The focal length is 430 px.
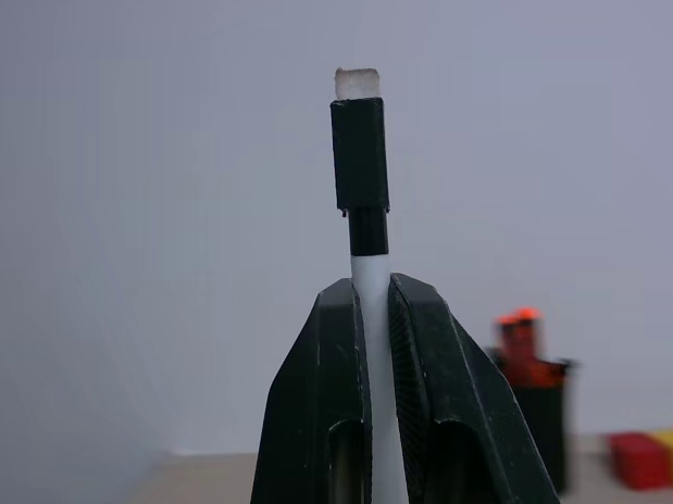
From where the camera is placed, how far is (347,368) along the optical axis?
65mm

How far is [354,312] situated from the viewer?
7.9cm

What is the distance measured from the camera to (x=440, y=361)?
65mm

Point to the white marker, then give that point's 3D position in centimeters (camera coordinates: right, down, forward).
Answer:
[360,153], at (0.5, -2.1, 9.2)

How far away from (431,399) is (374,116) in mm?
60

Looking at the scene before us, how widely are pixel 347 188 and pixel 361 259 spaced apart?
0.051 ft

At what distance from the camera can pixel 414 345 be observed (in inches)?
2.73

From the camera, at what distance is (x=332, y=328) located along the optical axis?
7.3 centimetres

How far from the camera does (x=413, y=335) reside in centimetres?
7.1

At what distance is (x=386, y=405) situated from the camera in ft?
0.296

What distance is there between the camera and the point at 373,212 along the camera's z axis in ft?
0.299

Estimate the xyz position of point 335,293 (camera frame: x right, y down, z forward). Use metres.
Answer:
(0.000, 0.008, 0.087)

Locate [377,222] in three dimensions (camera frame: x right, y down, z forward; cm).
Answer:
(0.9, -0.6, 9.1)
